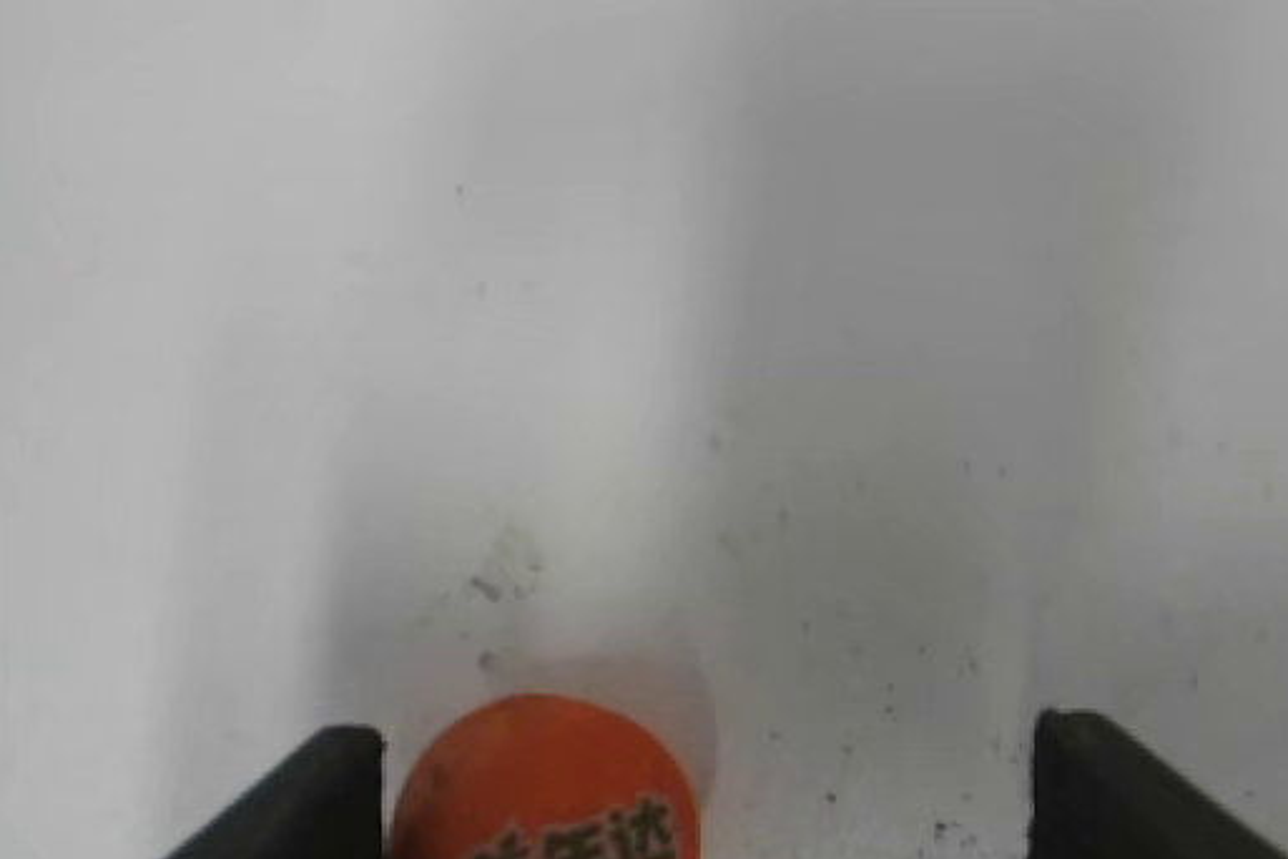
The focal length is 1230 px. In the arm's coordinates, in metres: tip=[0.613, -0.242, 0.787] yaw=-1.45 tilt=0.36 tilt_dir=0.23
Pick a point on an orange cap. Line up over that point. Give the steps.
Orange cap: pixel (546, 835)
Going straight down, the gripper lands at: (709, 814)
Error right in the picture ≈ -0.015 m
Error up in the picture ≈ 0.000 m
Picture right, in the arm's axes = (cos(yaw), sin(yaw)) = (cos(-1.45), sin(-1.45)) = (0.121, -0.993)
Picture up, in the arm's axes = (-sin(yaw), cos(yaw)) = (0.993, 0.121)
Move = error right × picture right + error up × picture up = -0.015 × (0.121, -0.993) + 0.000 × (0.993, 0.121) = (-0.002, 0.015) m
New position = tip + move = (0.613, -0.242) + (-0.002, 0.015) = (0.611, -0.227) m
Length of the move = √((-0.002)² + 0.015²) = 0.015 m
Lined up before the move (within 0.02 m)? 0.015 < 0.02, so yes
